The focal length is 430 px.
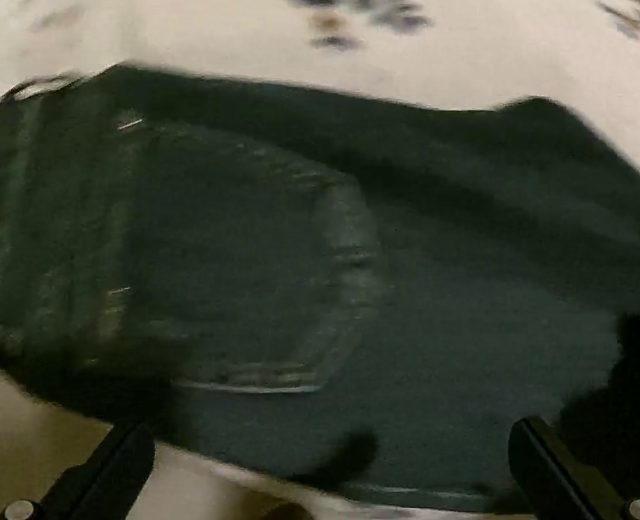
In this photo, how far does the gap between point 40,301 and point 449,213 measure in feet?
0.625

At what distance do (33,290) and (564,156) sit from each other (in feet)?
0.873

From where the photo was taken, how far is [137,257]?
0.558 feet

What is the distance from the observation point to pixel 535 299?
19.6cm

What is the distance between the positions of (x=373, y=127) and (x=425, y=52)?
0.192 ft

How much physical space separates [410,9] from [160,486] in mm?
666

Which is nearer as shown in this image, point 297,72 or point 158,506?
point 297,72

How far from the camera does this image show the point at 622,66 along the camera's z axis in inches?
8.35

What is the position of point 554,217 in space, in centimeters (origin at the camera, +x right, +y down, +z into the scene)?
(11.7, -2.3, 19.3)

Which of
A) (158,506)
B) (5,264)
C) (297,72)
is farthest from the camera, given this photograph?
(158,506)

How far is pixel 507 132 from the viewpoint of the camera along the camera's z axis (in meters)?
0.194

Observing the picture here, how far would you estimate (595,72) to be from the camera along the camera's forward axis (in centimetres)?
20.8

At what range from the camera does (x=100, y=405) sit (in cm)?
16.2

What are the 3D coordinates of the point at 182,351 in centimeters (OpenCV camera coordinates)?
(-5.7, 3.7, 16.9)

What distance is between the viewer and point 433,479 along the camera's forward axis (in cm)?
18.5

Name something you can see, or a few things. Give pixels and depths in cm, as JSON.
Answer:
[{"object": "white flowered blanket", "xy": [201, 50], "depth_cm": 20.0}, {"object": "back pocket", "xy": [250, 273], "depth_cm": 17.7}]

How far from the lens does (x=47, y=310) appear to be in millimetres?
162
